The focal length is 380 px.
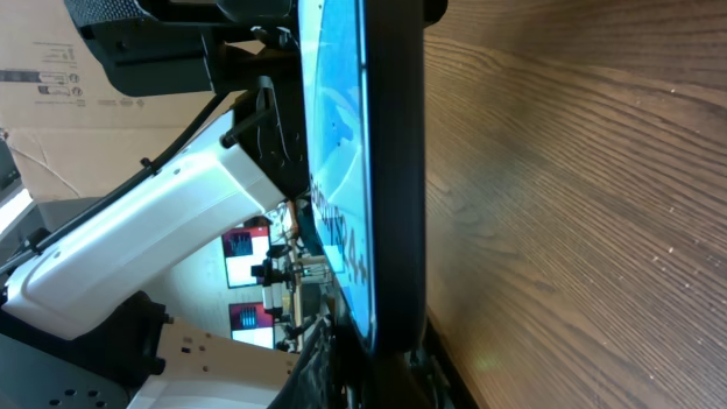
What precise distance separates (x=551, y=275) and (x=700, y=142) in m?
0.143

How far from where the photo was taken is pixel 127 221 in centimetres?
23.5

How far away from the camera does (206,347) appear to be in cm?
34.0

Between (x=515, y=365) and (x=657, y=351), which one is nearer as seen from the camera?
(x=657, y=351)

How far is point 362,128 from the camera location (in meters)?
0.057

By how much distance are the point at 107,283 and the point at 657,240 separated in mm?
346

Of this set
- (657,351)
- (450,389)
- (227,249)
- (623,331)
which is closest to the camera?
(657,351)

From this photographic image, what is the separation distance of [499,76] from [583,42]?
0.095 meters

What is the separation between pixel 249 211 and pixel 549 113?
23.7 centimetres

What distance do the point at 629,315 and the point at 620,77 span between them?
151 millimetres

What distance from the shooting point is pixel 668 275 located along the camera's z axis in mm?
215

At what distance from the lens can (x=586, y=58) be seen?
0.847 ft

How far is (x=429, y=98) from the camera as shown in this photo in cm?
49.3

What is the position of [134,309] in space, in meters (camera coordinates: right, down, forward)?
(-0.187, 0.086, 0.307)

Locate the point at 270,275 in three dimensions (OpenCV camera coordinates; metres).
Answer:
(-0.710, 0.544, 2.903)

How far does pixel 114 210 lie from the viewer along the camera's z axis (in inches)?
9.50

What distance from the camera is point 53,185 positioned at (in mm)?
791

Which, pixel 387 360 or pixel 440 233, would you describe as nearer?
pixel 387 360

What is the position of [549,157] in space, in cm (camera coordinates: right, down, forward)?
(14.7, -3.7, 29.8)

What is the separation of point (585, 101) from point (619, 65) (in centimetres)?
3.1

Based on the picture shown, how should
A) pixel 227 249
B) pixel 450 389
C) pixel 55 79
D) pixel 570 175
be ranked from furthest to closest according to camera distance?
pixel 227 249 → pixel 55 79 → pixel 450 389 → pixel 570 175

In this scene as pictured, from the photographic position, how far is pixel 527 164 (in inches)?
12.73

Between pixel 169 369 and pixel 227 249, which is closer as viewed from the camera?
pixel 169 369
